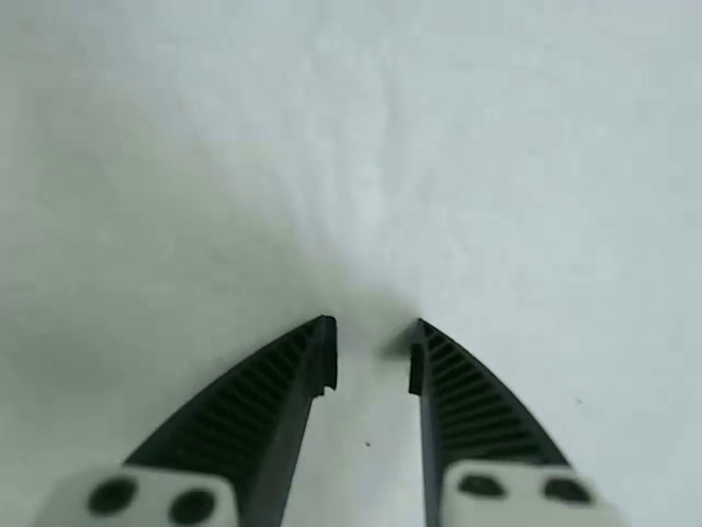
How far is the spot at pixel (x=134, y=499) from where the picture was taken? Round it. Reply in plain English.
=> From the viewpoint of this photo, the spot at pixel (x=134, y=499) is 7 cm away.
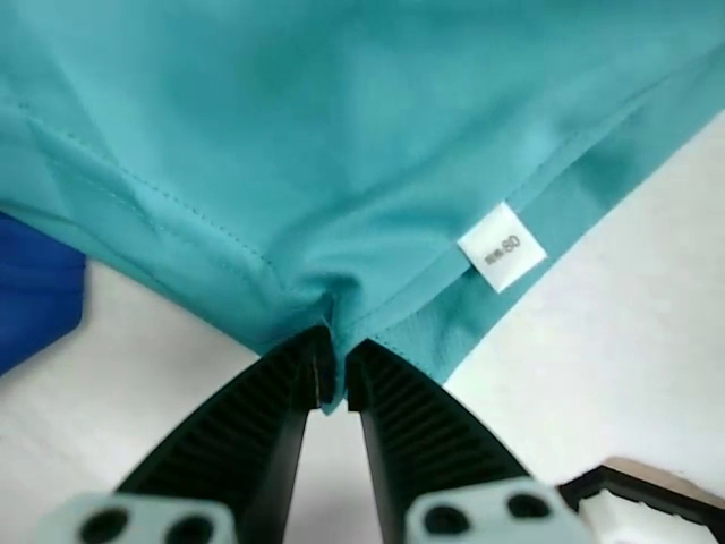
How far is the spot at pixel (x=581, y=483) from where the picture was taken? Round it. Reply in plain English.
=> From the viewpoint of this photo, the spot at pixel (x=581, y=483) is 17 cm away.
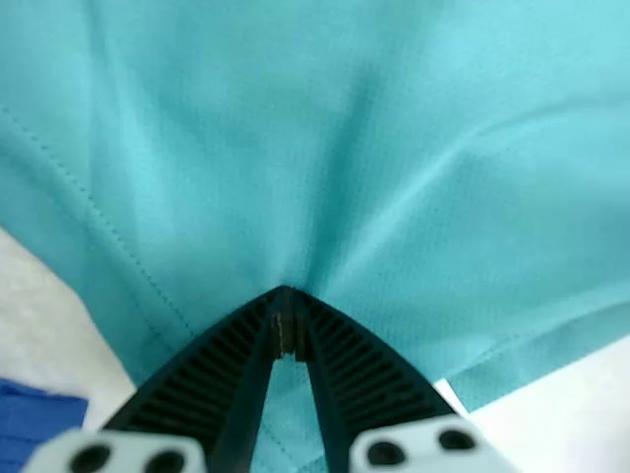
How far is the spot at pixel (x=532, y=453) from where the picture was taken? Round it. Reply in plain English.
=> From the viewpoint of this photo, the spot at pixel (x=532, y=453) is 14 cm away.
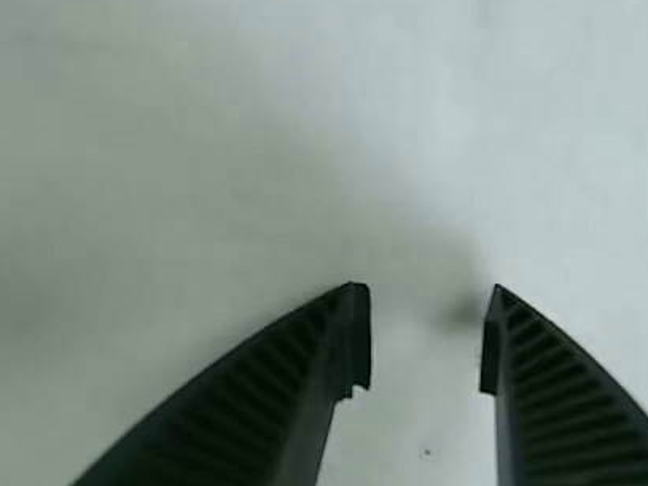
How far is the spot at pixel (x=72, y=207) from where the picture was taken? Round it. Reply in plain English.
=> From the viewpoint of this photo, the spot at pixel (x=72, y=207) is 13 cm away.
